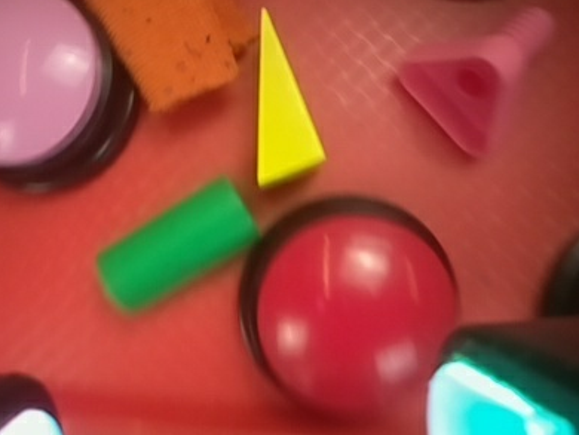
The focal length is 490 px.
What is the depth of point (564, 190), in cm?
19.8
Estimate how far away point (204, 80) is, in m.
0.181
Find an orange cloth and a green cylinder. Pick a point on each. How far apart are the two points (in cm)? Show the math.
Orange cloth: at (165, 6), depth ≈ 18.0 cm
Green cylinder: at (208, 227), depth ≈ 18.3 cm
Gap in the image plane ≈ 8.4 cm
Depth gap = 18.3 - 18.0 = 0.3 cm
Total distance = √(gap in the image plane² + depth gap²) = √(8.4² + 0.3²) = 8.4 cm
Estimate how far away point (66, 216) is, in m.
0.211
